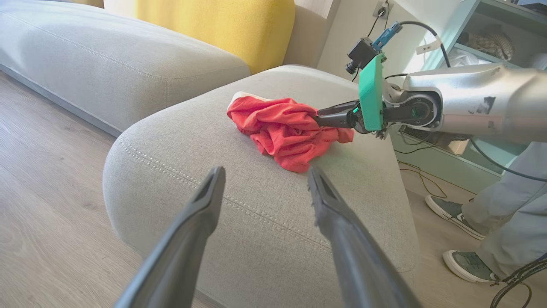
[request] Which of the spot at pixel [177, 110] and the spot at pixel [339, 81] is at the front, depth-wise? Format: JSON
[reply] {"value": "spot at pixel [177, 110]"}
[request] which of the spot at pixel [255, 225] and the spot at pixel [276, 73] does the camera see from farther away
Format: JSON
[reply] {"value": "spot at pixel [276, 73]"}
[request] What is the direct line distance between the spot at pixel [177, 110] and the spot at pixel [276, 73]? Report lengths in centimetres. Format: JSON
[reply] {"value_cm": 47.7}
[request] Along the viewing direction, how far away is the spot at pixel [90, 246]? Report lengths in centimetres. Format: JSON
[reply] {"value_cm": 47.9}
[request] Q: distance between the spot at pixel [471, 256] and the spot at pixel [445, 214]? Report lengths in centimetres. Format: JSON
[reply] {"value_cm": 24.9}
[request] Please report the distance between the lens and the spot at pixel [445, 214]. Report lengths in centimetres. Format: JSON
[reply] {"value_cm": 93.0}
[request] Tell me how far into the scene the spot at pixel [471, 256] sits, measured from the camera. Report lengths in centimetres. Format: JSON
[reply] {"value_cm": 70.9}
